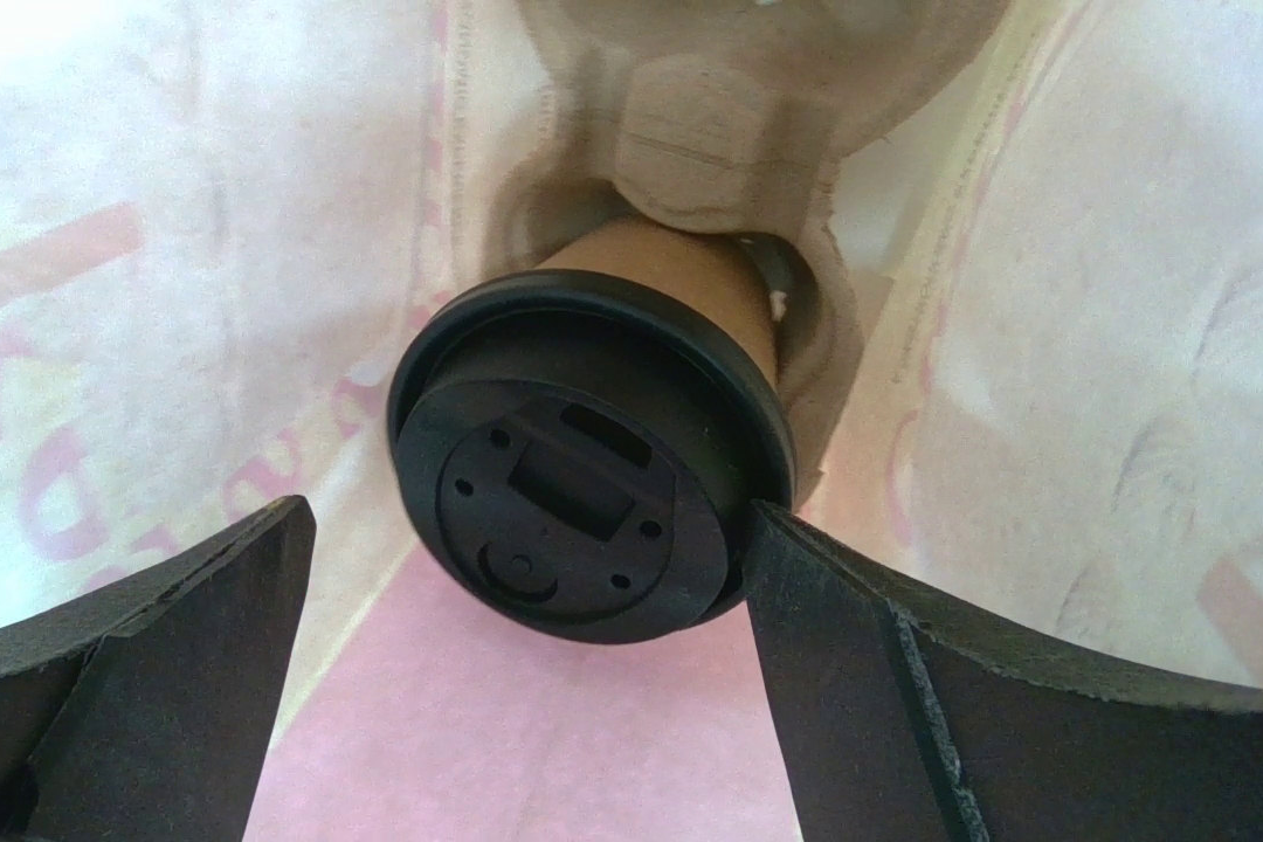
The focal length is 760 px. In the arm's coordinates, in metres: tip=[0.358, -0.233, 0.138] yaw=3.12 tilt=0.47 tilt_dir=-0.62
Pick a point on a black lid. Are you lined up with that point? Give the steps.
Black lid: pixel (591, 434)
Where the gripper would land: (547, 494)
Gap right in the picture: about 0.008 m
Gap up in the picture: about 0.016 m
Picture right, in the arm's axes = (cos(yaw), sin(yaw)) = (cos(3.12), sin(3.12)) = (-1.000, 0.022)
Picture up, in the arm's axes = (-sin(yaw), cos(yaw)) = (-0.022, -1.000)
Move = gap right * picture right + gap up * picture up = 0.008 * (-1.000, 0.022) + 0.016 * (-0.022, -1.000) = (-0.008, -0.016) m
New position = tip + move = (0.358, -0.233) + (-0.008, -0.016) = (0.350, -0.249) m
Distance to move = sqrt((-0.008)^2 + (-0.016)^2) = 0.018 m
Lined up (within 0.02 m)? 0.018 < 0.02, so yes
